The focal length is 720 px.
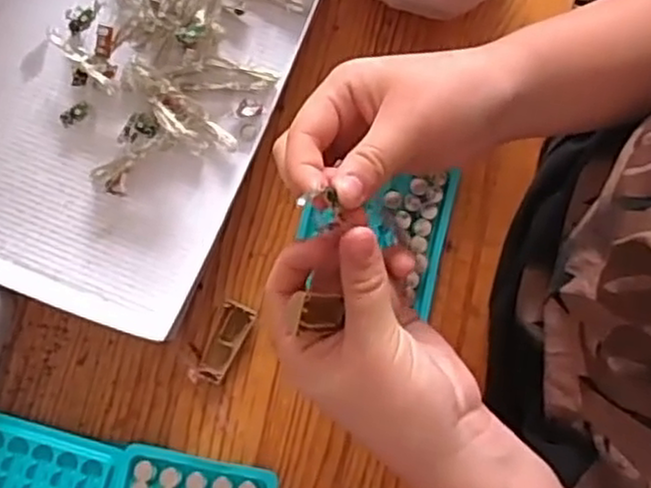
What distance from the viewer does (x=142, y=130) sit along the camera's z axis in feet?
1.543

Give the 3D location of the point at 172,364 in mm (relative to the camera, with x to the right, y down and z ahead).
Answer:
(-98, 75, 474)

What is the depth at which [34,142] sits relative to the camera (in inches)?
18.97

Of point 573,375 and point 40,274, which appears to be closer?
point 573,375

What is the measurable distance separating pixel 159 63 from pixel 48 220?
0.128m

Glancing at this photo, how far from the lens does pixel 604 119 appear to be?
15.11 inches

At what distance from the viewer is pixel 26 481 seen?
453mm

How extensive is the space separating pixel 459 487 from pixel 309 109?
18.4cm

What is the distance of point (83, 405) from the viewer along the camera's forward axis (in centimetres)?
47.1

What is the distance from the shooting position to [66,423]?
47.0cm

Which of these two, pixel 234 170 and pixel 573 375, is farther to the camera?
pixel 234 170

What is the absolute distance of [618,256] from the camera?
1.033 ft

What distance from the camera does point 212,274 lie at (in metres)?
0.478

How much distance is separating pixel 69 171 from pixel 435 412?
11.61 inches

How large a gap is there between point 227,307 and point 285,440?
0.091 meters

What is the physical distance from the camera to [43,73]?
1.587ft

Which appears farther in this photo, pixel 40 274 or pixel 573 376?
pixel 40 274

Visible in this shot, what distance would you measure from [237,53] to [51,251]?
18.1cm

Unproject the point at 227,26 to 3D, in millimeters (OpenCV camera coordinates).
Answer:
(-68, -151, 485)

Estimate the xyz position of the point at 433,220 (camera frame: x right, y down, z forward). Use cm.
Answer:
(7.1, -1.7, 47.5)

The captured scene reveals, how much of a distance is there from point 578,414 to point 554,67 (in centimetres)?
17.0
